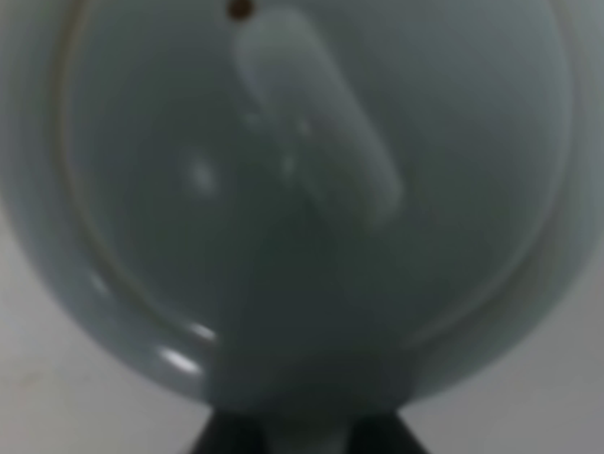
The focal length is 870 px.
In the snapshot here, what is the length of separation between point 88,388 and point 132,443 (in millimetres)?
122

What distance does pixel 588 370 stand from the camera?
1.354 feet

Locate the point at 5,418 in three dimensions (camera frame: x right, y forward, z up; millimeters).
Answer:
(-154, 451, -99)

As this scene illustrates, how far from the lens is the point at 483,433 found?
43.5 cm

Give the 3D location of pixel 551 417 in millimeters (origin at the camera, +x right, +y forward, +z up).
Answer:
(116, 422, -89)

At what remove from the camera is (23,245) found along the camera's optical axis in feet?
1.038

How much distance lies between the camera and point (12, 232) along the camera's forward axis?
30.6cm

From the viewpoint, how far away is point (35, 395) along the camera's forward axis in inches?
17.37

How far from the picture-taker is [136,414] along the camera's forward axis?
527 millimetres

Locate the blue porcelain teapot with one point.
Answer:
(304, 126)

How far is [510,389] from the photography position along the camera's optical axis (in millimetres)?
426

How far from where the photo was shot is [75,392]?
18.03 inches
